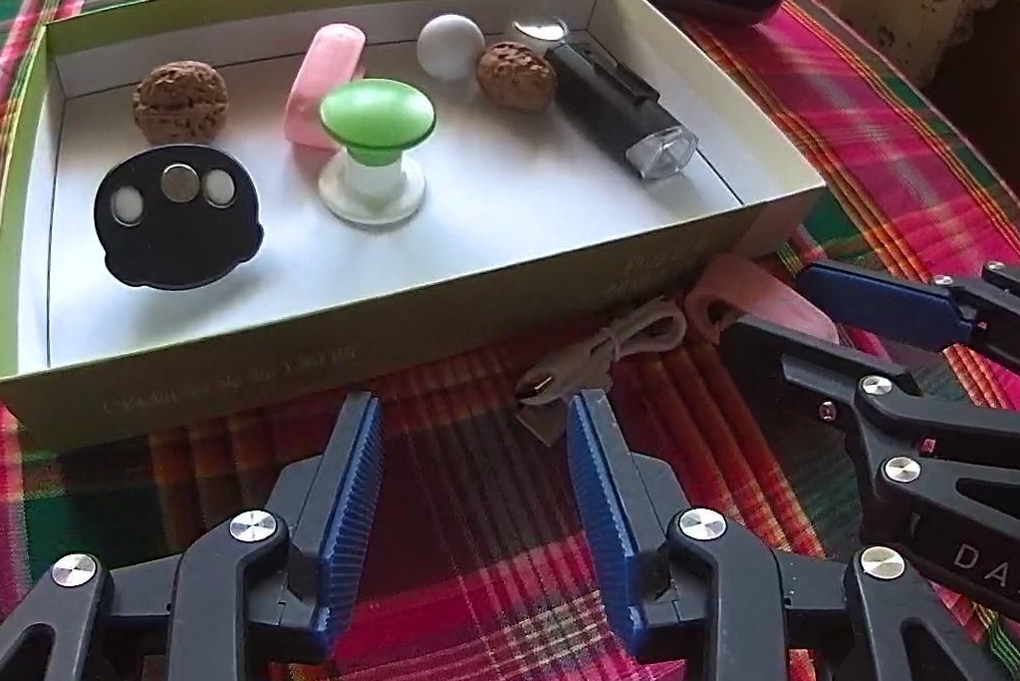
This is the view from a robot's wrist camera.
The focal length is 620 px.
Operator: Ignore everything else; how wide is the white ball at (x=448, y=43), in centimetres? Tell me briefly.
Robot: 2.4 cm, roughly.
Operator: Please tell me the depth of the white ball at (x=448, y=43) as seen from the camera. (Unit: centimetres) Tell me briefly.
Robot: 22.1 cm.
Operator: I want to know how far the green-topped knob at (x=376, y=120) is from the green-and-white shallow box at (x=531, y=227). (Unit: centimetres) Tell me briefly.
Robot: About 6.1 cm.
Operator: Between the green-and-white shallow box at (x=531, y=227) and the green-topped knob at (x=376, y=120), which is at greater depth? Answer in a sentence.
Robot: The more distant is the green-and-white shallow box.
